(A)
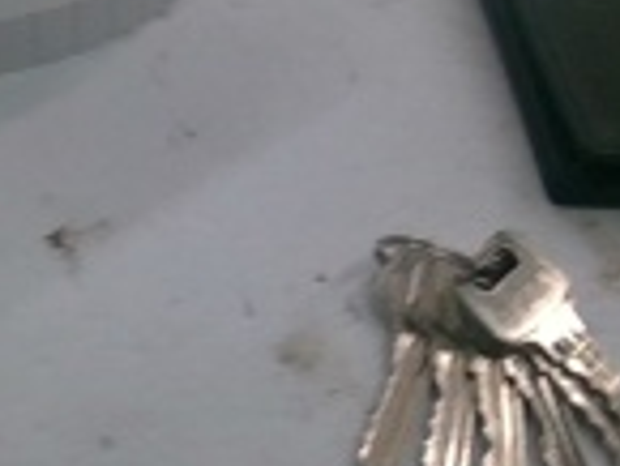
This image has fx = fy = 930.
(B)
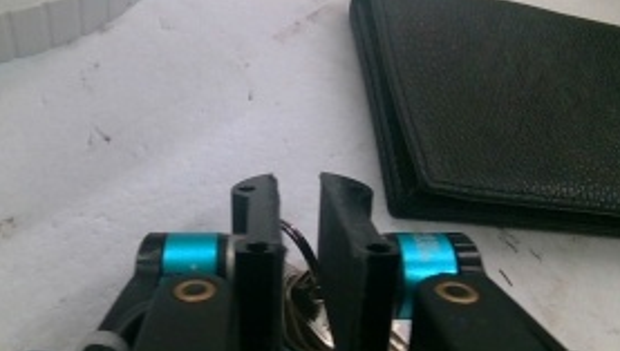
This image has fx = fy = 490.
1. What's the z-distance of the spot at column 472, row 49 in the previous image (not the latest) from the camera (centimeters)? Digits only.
24.8
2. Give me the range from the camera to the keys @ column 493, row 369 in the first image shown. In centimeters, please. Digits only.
17.8
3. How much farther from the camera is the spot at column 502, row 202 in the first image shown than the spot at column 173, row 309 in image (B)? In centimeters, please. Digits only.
14.6
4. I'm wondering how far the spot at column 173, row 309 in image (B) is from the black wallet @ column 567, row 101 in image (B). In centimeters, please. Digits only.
15.7
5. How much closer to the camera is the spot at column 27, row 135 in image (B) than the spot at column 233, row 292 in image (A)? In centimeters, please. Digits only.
6.1
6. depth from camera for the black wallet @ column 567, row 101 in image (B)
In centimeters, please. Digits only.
17.4
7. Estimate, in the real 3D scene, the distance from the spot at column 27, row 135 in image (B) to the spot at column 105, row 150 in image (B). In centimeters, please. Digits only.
2.0
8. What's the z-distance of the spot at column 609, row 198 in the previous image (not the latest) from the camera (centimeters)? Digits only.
21.1
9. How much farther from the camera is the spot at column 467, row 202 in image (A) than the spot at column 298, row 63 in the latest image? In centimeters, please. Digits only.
3.7
